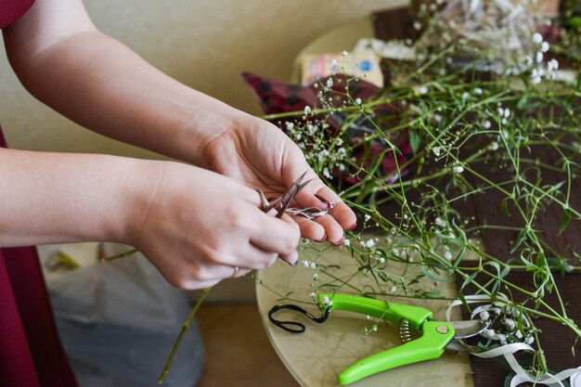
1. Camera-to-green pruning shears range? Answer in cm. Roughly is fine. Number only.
112
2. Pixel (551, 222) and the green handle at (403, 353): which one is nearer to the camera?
green handle at (403, 353)
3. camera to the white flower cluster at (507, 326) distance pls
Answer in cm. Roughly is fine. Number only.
110
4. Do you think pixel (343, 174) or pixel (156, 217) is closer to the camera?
pixel (156, 217)
